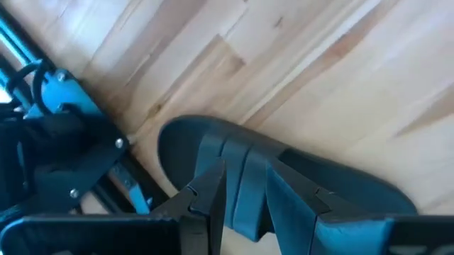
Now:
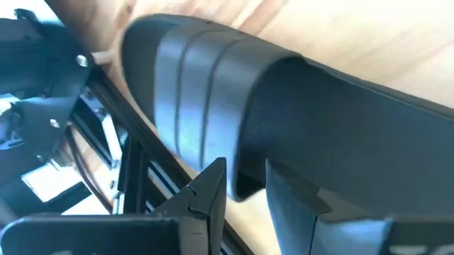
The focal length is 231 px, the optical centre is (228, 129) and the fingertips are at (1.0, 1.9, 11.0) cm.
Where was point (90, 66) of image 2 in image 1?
[124, 147]
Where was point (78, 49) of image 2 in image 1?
[116, 135]
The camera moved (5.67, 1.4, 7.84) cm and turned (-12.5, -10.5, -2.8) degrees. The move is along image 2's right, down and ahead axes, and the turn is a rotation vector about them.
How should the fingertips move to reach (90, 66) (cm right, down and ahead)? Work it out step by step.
In image 1: (124, 147)
Lens distortion: small
Corrected for the turn = (124, 147) rotated by (12.5, 10.5, 2.8) degrees = (171, 93)
Parallax in x = 171 - 90 = 81 px
Pixels from centre = 171 - 228 = -57 px
Depth = (focal length × move right - pixels from centre × move ahead) / parallax = (231 × 5.67 - (-57) × 7.84) / 81 = (1309.77 - (-446.88)) / 81 = 1756.65 / 81 = 21.7 cm
Right of the camera ≈ -13.1 cm
Down from the camera ≈ -6.0 cm
From the fingertips = (right, down, depth) - fingertips = (-13.1, -6.0, 21.7) - (1.0, 1.9, 11.0) = (-14.1, -7.9, 10.7) cm
Between the fingers? no
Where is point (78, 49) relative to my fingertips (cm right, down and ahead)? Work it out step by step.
In image 1: (116, 135)
Lens distortion: small
Corrected for the turn = (116, 135) rotated by (12.5, 10.5, 2.8) degrees = (164, 81)
Parallax in x = 164 - 78 = 86 px
Pixels from centre = 164 - 228 = -64 px
Depth = (focal length × move right - pixels from centre × move ahead) / parallax = (231 × 5.67 - (-64) × 7.84) / 86 = (1309.77 - (-501.76)) / 86 = 1811.53 / 86 = 21.1 cm
Right of the camera ≈ -14.0 cm
Down from the camera ≈ -7.4 cm
From the fingertips = (right, down, depth) - fingertips = (-14.0, -7.4, 21.1) - (1.0, 1.9, 11.0) = (-15.0, -9.3, 10.1) cm
Between the fingers? no
